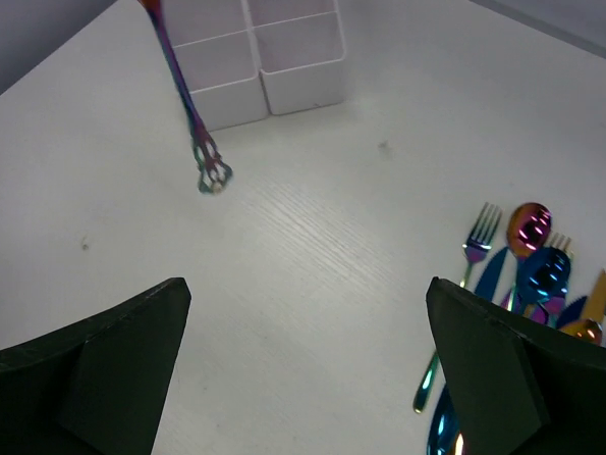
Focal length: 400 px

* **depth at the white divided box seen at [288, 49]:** 45.4 centimeters
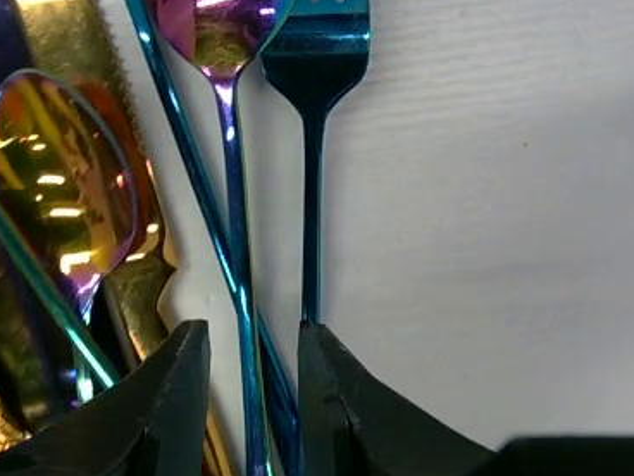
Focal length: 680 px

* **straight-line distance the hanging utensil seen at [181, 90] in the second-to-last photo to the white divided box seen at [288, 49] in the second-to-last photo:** 12.8 centimeters
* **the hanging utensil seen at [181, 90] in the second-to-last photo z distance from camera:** 44.0 centimeters
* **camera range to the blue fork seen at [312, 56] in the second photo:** 14.9 centimeters
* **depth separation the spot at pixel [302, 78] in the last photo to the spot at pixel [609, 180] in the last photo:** 2.7 centimeters
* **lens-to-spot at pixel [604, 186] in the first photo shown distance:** 41.0 centimeters
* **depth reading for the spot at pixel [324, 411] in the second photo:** 9.5 centimeters
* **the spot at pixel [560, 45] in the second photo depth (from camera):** 16.9 centimeters
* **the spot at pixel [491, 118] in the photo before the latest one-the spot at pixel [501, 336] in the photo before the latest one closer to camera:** The spot at pixel [501, 336] in the photo before the latest one
